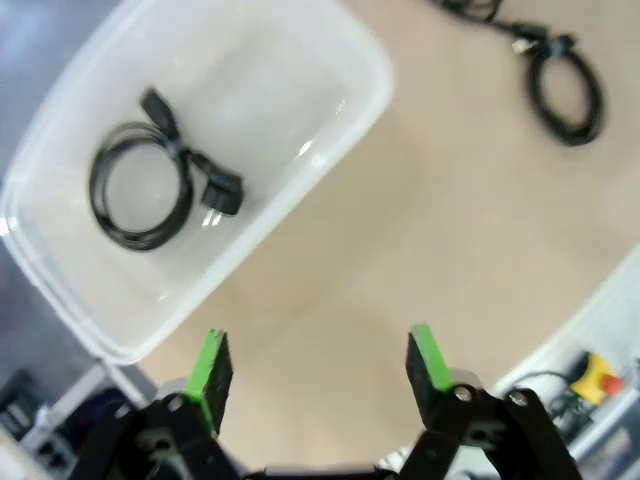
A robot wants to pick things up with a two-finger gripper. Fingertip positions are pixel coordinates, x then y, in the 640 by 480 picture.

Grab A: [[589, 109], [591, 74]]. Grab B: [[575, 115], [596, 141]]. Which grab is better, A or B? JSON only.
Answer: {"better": "B", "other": "finger_hits_object"}

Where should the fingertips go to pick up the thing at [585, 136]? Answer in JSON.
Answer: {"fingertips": [[537, 18], [556, 64]]}

